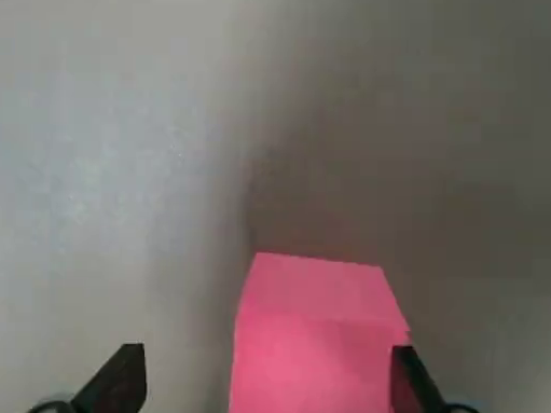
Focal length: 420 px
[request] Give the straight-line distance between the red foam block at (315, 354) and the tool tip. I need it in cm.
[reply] 1.8 centimetres
